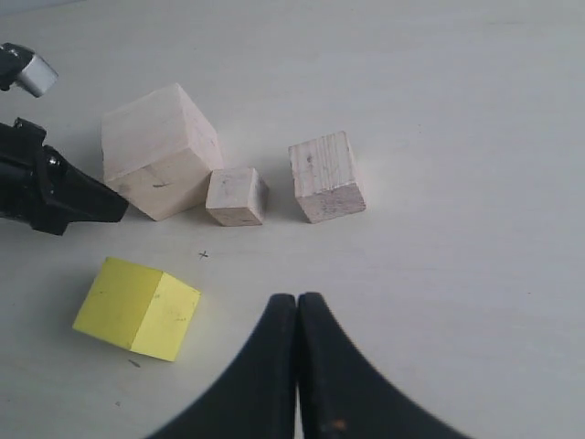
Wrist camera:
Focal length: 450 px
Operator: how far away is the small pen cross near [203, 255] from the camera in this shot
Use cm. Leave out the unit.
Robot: 41.1
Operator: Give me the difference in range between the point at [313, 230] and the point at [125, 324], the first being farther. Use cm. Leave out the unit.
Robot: 5.2
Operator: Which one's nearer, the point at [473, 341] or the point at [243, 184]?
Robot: point at [473, 341]
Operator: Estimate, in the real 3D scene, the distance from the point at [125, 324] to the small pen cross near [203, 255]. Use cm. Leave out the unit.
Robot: 9.7
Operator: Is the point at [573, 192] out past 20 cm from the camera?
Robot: Yes.
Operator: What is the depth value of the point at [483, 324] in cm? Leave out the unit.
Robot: 31.0
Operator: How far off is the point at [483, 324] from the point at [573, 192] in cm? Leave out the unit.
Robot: 11.8
